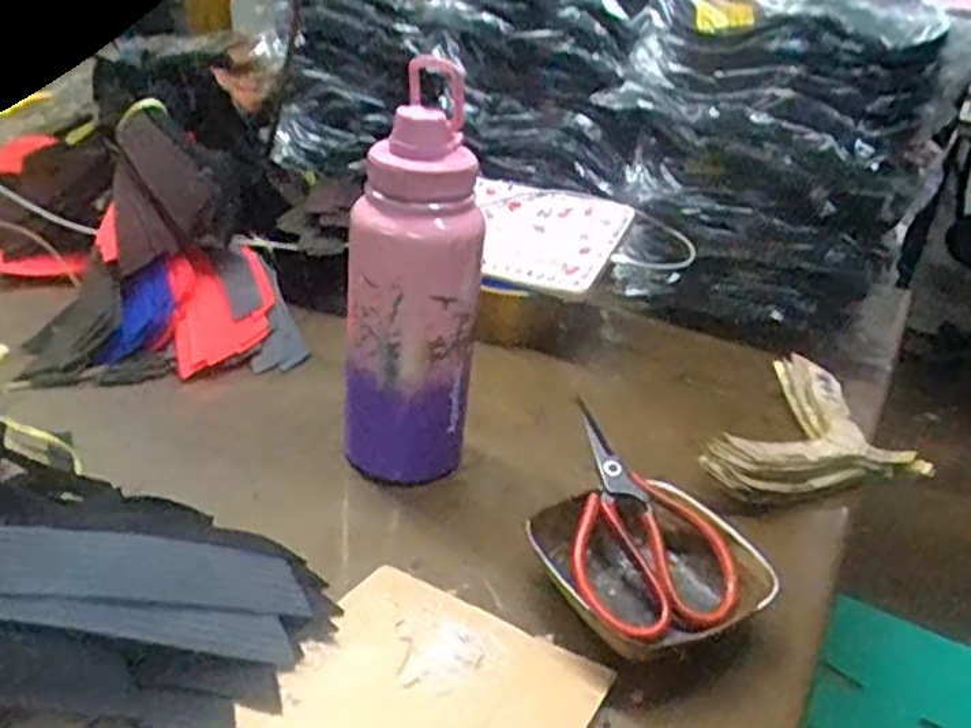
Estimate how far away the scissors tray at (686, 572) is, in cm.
51.8
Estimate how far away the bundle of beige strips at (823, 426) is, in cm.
67.4
